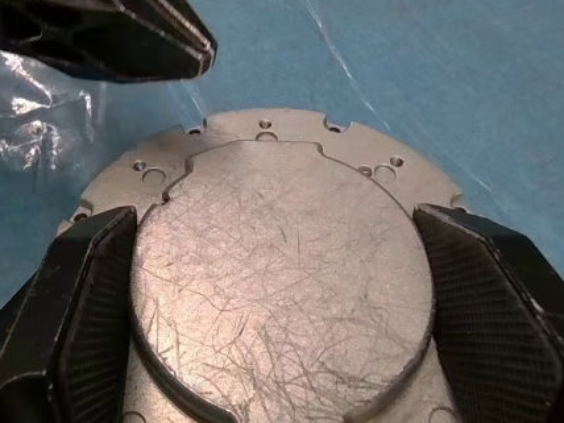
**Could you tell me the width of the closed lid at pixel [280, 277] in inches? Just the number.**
2.0

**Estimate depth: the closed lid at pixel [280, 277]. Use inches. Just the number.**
3.5

